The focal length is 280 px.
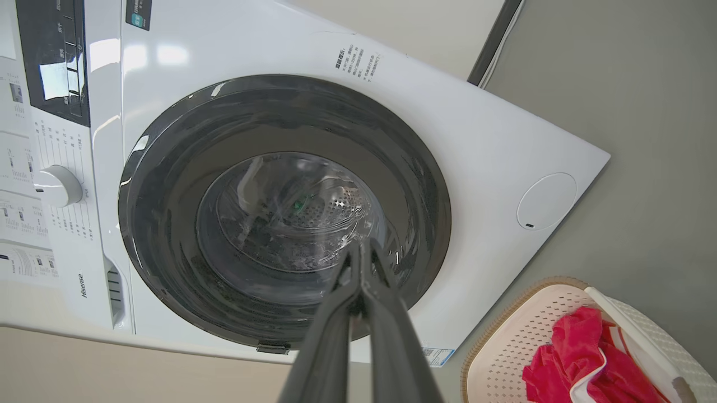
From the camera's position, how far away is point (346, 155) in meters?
0.390

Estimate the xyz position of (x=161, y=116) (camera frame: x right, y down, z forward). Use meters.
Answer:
(-0.237, -0.128, 0.325)

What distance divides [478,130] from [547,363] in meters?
0.359

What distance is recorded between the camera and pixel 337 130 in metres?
0.362

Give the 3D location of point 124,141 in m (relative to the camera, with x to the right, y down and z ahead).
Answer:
(-0.312, -0.108, 0.358)

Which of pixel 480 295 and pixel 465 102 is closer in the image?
pixel 465 102

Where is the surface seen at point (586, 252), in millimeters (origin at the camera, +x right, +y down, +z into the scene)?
(390, 51, 463)

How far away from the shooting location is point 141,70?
0.320 m

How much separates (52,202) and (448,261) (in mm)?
636

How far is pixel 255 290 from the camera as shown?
529mm

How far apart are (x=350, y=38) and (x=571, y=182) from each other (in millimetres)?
429

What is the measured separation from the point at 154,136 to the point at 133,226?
13.9cm

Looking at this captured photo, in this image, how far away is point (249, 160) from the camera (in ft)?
1.247

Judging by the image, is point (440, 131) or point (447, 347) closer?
point (440, 131)

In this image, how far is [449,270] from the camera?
522 mm

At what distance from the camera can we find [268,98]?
0.327 metres

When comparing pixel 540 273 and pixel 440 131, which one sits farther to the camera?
pixel 540 273

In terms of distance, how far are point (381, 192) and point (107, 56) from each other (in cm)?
38.2

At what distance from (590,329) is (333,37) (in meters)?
0.491

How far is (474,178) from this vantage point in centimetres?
43.9

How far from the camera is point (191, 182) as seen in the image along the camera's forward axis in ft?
1.237
